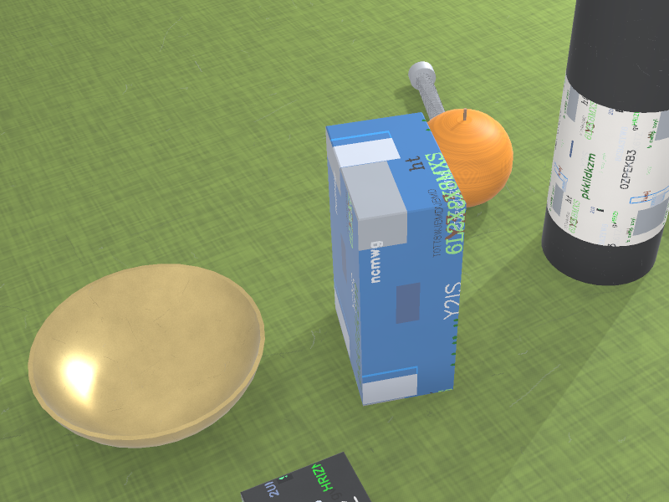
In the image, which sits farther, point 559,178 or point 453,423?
point 559,178

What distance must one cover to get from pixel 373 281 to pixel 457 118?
23.9 cm

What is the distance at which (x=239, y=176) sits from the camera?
826mm

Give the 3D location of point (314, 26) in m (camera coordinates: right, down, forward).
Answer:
(-0.022, -0.243, 1.019)

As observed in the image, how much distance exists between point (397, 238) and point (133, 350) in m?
0.237

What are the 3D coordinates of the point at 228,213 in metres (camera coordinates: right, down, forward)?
(-0.089, -0.031, 0.788)

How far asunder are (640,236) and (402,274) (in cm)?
21.9

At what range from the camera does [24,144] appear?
0.875 m

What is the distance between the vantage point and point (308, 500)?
1.756 ft

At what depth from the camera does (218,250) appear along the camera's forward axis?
0.754 meters

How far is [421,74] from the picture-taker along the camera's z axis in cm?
90.2

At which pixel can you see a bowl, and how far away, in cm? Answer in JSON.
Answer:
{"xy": [147, 355], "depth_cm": 66.8}

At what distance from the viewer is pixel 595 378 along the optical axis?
64.2 centimetres

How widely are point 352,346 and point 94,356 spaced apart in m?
0.182

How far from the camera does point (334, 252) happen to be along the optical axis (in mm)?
652

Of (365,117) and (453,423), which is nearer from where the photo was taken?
(453,423)

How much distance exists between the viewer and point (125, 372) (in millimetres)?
657
